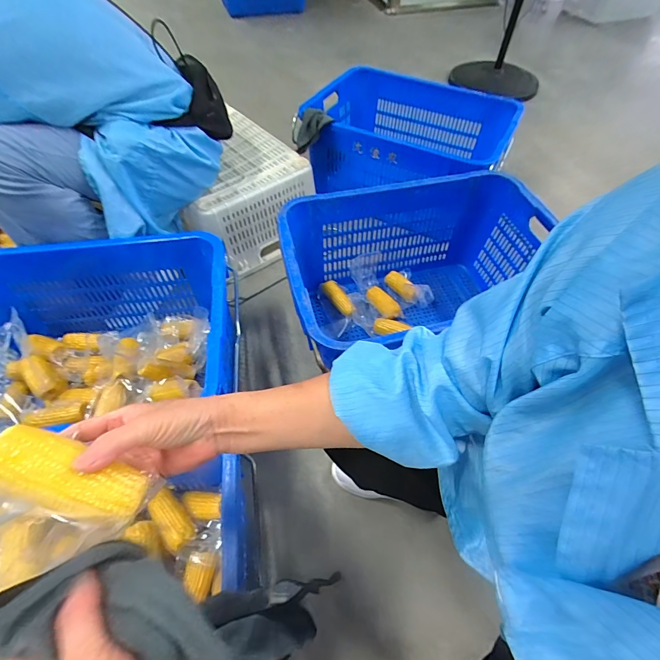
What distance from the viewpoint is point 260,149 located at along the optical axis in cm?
109.0

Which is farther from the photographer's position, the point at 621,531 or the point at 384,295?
the point at 384,295

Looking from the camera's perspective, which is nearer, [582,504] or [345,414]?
[582,504]

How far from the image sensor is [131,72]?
0.688m

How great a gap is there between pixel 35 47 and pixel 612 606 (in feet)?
3.195

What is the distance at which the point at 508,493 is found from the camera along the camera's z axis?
24.4cm

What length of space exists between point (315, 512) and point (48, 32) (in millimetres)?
980

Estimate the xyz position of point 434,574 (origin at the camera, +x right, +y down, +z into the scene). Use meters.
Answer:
(0.194, 0.454, 0.667)

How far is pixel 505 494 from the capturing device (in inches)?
9.72

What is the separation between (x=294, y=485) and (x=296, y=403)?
0.458 m

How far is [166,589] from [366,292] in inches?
34.17

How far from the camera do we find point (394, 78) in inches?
49.54

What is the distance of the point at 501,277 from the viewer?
1.000m

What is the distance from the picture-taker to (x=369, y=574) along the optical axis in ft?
2.179

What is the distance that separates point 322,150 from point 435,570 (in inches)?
44.40

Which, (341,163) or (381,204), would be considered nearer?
(381,204)

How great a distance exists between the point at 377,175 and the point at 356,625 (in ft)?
3.680

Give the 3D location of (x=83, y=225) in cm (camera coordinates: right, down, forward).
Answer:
(-51.3, -21.8, 74.8)

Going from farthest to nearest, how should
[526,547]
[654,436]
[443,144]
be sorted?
[443,144], [526,547], [654,436]

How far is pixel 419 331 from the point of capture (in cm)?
37.2

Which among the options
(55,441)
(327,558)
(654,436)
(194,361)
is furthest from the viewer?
(194,361)

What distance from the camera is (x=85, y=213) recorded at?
742 millimetres

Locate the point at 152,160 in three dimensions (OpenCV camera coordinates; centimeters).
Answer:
(-37.1, -35.5, 75.1)
